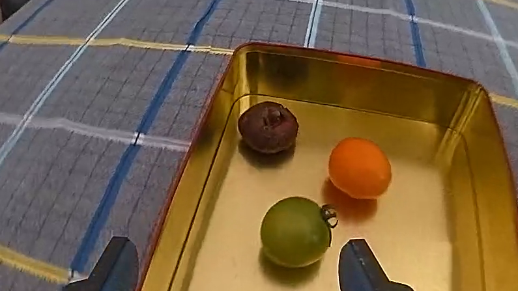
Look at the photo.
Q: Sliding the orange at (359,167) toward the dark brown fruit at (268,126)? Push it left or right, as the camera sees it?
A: left
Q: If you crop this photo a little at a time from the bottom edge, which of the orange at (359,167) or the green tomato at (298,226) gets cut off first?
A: the green tomato
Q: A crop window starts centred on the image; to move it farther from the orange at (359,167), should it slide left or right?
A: left
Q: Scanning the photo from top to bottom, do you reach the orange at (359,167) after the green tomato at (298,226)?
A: no
